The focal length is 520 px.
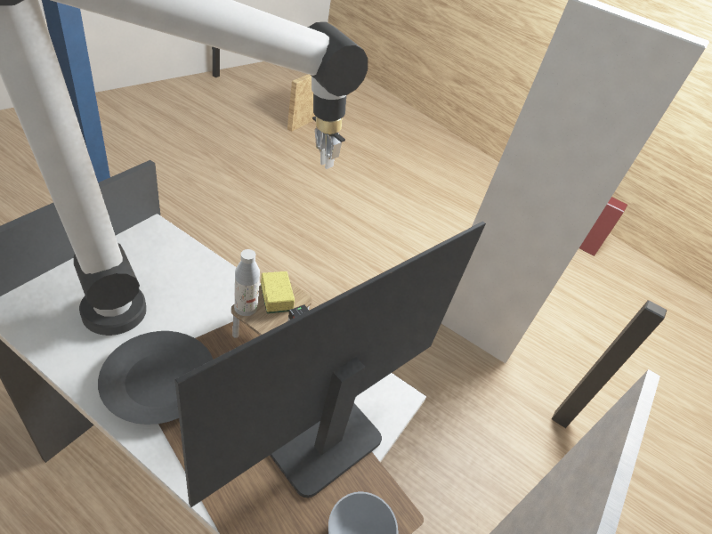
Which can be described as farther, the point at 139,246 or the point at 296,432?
the point at 139,246

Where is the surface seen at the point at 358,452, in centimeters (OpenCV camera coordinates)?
(0.5, 38.8, 109.2)

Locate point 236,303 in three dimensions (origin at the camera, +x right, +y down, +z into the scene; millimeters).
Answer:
(-266, 80, 1161)

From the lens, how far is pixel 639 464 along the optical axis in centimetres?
207.7

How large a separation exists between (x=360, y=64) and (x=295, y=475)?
2.758ft

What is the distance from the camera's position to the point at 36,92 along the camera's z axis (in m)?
0.803

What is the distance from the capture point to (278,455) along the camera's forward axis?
1.058 metres

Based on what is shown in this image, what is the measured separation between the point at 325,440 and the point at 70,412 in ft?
3.497

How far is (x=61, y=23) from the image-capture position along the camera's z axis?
149.0 cm

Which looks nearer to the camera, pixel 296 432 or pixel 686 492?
pixel 296 432

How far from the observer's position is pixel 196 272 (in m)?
1.386

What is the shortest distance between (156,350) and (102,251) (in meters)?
0.259

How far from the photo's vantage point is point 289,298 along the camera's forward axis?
1.186 metres

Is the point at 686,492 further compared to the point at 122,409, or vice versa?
the point at 686,492

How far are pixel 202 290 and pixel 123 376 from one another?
0.989 feet

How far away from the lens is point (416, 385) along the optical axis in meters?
2.158

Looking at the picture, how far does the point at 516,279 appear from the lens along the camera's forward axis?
205.9 cm

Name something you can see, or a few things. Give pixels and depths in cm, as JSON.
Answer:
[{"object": "bottle", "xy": [246, 284], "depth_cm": 110.8}, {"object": "plate", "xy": [149, 376], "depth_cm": 114.0}, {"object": "monitor", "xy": [314, 377], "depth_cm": 86.9}, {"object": "sponge", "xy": [277, 292], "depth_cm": 119.3}]
